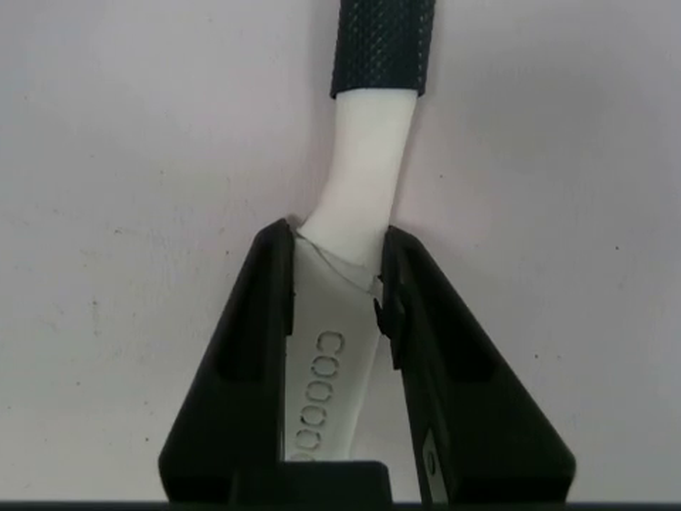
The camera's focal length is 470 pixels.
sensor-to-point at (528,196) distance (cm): 12.4
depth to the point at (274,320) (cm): 8.7
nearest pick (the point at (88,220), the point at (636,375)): point at (88,220)
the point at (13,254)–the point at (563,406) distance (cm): 15.9
